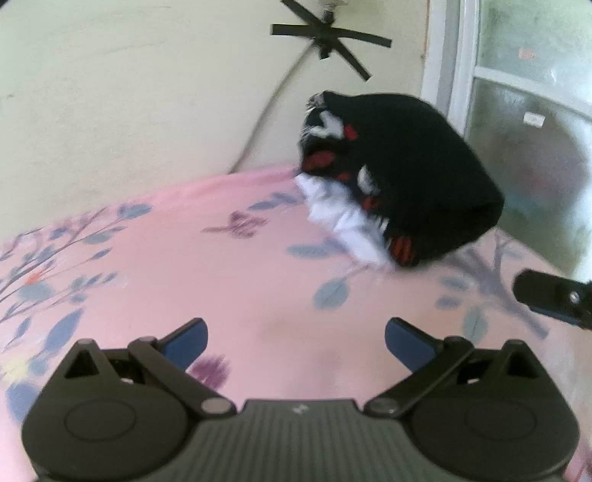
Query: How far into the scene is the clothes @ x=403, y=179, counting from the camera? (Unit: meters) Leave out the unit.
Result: 0.258
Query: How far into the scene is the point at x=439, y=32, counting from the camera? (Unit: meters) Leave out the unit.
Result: 0.400
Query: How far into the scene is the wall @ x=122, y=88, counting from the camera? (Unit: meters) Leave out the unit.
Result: 0.277
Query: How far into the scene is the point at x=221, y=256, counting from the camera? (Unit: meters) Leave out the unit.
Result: 0.275
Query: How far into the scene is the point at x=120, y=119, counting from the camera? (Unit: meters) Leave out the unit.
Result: 0.298
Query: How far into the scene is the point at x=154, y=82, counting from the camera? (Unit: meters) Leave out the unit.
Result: 0.295
